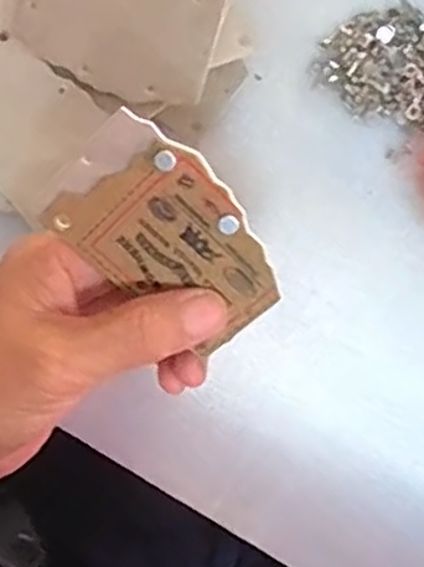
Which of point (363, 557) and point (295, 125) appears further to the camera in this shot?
point (295, 125)

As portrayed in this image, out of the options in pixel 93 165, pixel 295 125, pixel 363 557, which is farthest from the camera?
pixel 295 125

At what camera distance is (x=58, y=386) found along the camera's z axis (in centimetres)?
25.4

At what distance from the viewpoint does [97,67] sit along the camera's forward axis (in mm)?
334

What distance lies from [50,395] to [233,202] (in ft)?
0.29

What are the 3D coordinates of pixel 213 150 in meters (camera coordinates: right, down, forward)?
(0.001, -0.060, 0.349)

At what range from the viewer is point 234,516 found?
1.063ft

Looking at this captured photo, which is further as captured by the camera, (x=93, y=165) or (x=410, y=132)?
(x=410, y=132)

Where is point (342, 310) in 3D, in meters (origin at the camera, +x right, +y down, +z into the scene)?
(0.057, 0.012, 0.337)

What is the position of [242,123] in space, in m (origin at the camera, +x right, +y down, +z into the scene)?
(0.014, -0.073, 0.353)

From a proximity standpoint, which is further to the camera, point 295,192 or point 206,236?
point 295,192

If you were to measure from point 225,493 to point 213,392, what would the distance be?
43 mm

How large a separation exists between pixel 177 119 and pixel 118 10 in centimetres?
5.3

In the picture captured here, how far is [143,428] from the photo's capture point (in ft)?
1.08

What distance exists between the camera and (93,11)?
0.34 metres

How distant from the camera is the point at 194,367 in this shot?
11.34 inches

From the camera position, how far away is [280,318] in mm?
340

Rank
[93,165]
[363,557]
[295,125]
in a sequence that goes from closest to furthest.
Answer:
[93,165] < [363,557] < [295,125]

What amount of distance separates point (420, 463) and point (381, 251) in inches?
3.66

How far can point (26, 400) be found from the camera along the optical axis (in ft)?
0.84

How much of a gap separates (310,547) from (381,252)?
0.429 ft

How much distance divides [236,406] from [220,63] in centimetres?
15.5

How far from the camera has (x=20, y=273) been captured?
267 millimetres
